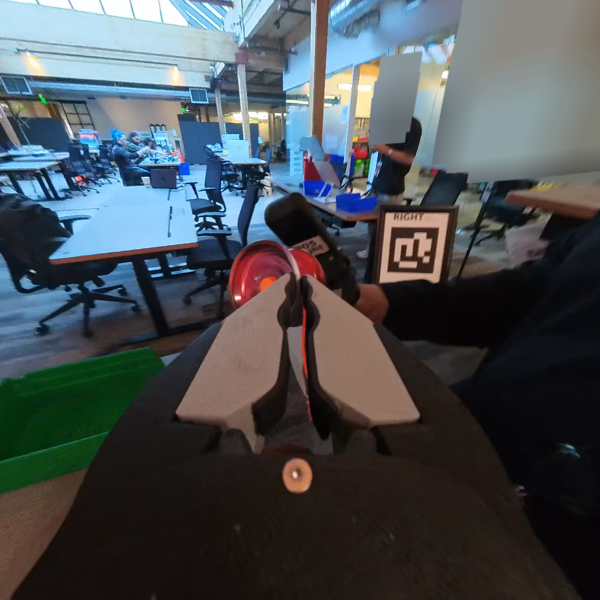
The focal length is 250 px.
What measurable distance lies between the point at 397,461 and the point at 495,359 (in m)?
0.288

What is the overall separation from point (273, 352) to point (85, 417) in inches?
28.42

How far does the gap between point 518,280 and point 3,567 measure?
830mm

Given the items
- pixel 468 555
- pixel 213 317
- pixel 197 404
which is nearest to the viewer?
pixel 468 555

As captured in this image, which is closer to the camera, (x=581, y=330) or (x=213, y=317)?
(x=581, y=330)

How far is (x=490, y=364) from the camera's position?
26.5 cm

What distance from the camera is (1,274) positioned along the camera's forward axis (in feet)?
8.866

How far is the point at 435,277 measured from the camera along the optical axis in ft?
2.788

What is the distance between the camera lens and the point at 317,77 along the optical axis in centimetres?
353.9

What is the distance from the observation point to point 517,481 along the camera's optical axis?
0.204 meters

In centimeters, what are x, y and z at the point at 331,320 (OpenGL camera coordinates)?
(1.2, -0.8, -9.7)

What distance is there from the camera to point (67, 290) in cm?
181.4

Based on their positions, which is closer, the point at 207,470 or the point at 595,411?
the point at 207,470

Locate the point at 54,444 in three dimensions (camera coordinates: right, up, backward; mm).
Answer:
(-506, -297, -519)

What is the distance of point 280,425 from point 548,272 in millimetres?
1323

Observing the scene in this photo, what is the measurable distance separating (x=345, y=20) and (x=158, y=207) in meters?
3.720

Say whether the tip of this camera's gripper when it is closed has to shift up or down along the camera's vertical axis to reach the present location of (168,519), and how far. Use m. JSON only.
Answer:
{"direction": "down", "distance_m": 0.054}

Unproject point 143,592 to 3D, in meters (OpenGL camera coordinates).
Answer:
(-0.023, -0.043, -0.037)

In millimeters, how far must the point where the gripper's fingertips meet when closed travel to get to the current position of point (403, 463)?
114

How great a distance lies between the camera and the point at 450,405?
67 millimetres

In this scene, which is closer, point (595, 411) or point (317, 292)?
point (317, 292)

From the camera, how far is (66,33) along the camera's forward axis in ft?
14.670

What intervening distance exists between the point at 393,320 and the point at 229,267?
185.3 cm

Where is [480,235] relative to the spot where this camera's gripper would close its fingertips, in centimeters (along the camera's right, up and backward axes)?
(272.3, 96.5, -365.2)

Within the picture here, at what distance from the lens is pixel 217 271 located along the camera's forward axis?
98.00 inches

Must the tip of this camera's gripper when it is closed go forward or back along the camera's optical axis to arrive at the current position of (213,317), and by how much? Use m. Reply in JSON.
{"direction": "forward", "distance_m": 1.988}

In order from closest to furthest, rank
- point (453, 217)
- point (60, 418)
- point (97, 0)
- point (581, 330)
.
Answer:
point (581, 330)
point (60, 418)
point (453, 217)
point (97, 0)
